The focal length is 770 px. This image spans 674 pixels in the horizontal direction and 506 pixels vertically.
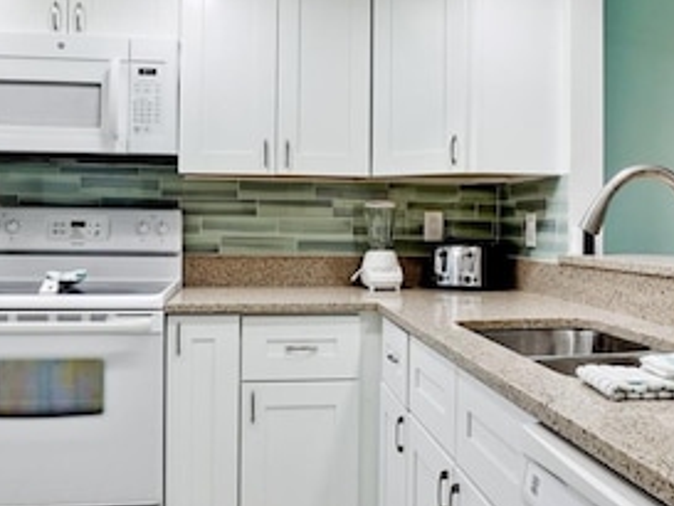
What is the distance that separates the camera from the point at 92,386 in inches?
93.0

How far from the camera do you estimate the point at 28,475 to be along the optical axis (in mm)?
2335

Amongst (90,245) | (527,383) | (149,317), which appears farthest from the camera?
(90,245)

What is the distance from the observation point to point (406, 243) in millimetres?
3046

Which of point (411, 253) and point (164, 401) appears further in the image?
point (411, 253)

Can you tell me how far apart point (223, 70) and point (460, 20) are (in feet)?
2.75

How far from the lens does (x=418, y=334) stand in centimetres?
190

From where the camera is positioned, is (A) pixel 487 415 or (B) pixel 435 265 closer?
(A) pixel 487 415

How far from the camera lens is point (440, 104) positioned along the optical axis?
2.58 metres

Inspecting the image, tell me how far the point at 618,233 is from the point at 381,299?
999 mm

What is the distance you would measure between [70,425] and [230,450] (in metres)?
0.47

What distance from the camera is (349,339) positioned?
246 centimetres

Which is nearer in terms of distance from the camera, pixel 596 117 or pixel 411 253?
pixel 596 117

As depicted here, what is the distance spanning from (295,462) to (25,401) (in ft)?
2.68

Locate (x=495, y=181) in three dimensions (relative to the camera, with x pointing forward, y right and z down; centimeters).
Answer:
(292, 61, -28)

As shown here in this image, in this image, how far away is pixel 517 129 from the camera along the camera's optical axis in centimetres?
254

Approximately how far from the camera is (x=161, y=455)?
240 cm

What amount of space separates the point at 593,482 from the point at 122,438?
1.77 meters

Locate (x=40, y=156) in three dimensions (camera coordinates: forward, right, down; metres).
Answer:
(2.90, -1.08, -0.36)

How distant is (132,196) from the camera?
2955mm

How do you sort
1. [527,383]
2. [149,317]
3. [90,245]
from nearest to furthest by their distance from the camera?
1. [527,383]
2. [149,317]
3. [90,245]

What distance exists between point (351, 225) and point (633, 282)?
49.1 inches

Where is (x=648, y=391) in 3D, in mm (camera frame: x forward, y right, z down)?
(1107, 454, 200)
